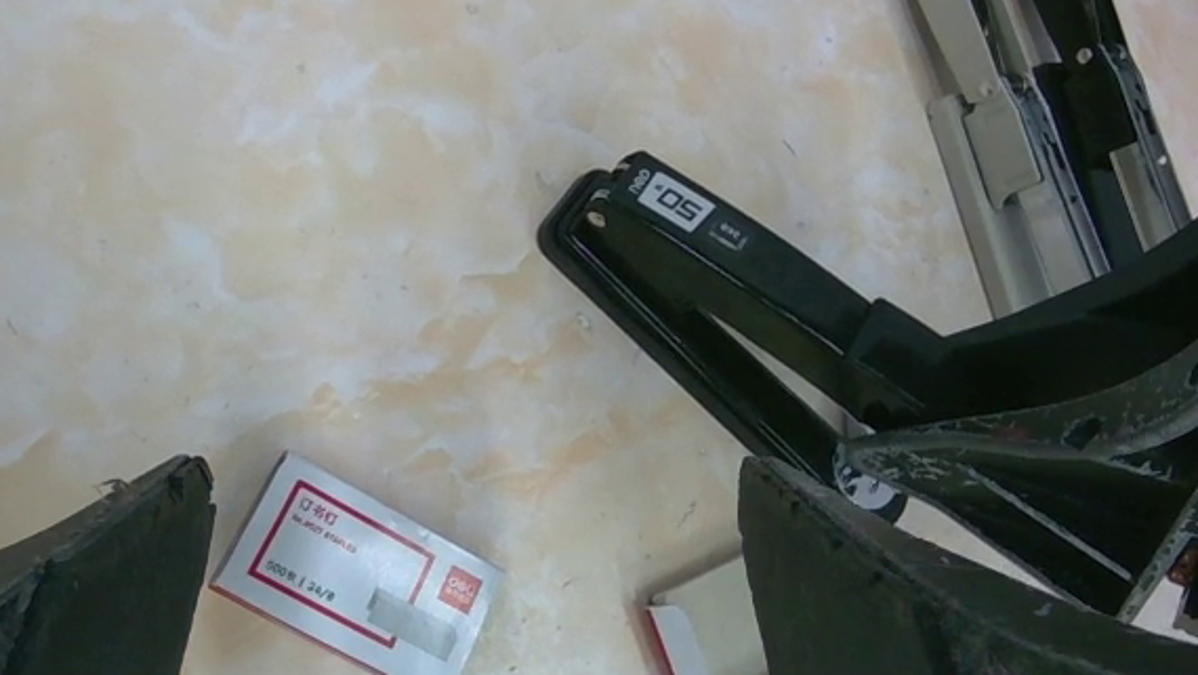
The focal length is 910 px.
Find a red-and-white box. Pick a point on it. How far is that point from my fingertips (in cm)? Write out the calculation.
Where the fingertips would meet: at (472, 482), depth ≈ 14.9 cm
Red-and-white box: at (337, 568), depth ≈ 23.2 cm
Forward = object depth - fingertip depth = 23.2 - 14.9 = 8.3 cm
Right of the fingertips ≈ -3.5 cm
Down from the fingertips ≈ 3.3 cm
Distance = sqrt(forward^2 + right^2 + down^2) = sqrt(8.3^2 + (-3.5)^2 + 3.3^2) = 9.6 cm
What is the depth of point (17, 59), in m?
0.241
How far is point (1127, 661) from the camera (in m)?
0.068
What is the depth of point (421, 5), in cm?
29.1
